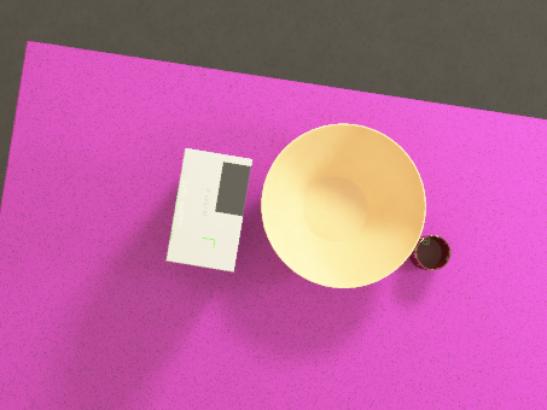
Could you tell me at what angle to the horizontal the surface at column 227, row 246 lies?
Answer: approx. 0 deg
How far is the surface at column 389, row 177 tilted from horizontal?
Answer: approx. 51 deg
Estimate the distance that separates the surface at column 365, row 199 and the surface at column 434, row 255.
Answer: approx. 0.114 metres
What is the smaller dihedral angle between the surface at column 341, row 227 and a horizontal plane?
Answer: approx. 0 deg
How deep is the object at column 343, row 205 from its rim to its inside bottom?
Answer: approx. 0.081 metres
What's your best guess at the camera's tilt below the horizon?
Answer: approx. 85 deg
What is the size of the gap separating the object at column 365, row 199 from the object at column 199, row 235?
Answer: approx. 0.020 metres
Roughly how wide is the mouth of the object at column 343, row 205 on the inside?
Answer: approx. 0.196 metres
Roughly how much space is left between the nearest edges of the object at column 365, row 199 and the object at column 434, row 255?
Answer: approx. 0.021 metres
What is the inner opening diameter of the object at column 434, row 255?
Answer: approx. 0.041 metres
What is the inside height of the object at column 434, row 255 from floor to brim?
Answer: approx. 0.041 metres
